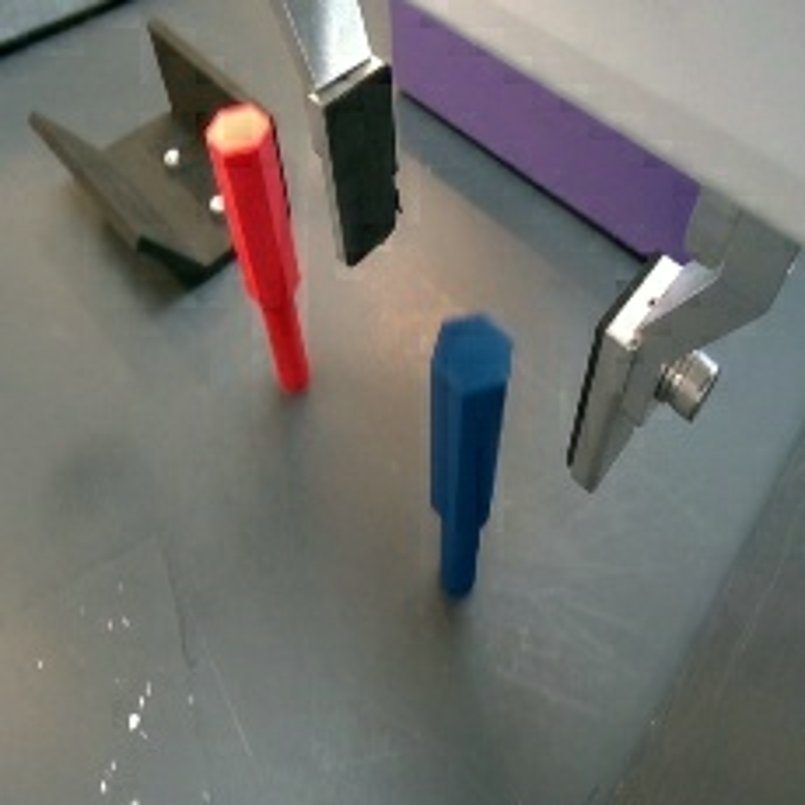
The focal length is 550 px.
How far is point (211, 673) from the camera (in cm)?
20.6
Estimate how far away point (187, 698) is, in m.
0.201
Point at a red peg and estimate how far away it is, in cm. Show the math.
Location: (260, 239)
Opposite edges: (239, 254), (290, 243)
Size in the image = √((290 − 239)² + (254 − 243)²) = 52 px
Real size ≈ 2.0 cm
Distance from the camera = focal length × real size / size in the image = 550 × 2.0 / 52 = 21.2 cm
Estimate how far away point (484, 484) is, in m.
0.167
